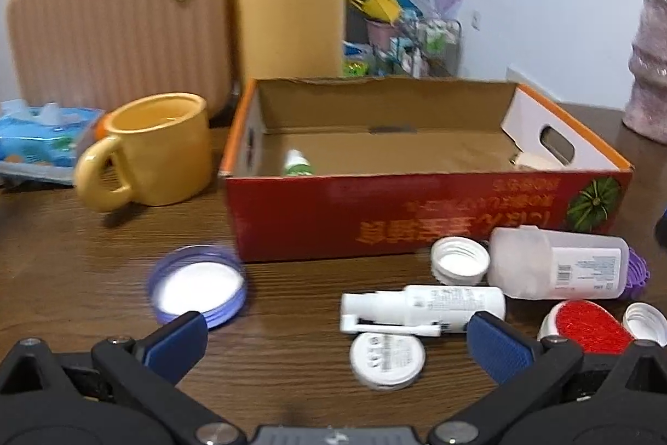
Operator: The round white lid near (387, 361) width, in inches? Format: JSON
Robot: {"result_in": 1.6}
Operator: Give me the range from the camera to the purple-rimmed lid near (198, 287). Use inches. Format: JSON
Robot: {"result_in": 10.4}
Operator: Depth of the red brush from the viewer, in inches? Format: JSON
Robot: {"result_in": 7.8}
Operator: Who's closer to the camera, the box or the white spray bottle near (423, 306)? Format: JSON
Robot: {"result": "white spray bottle"}
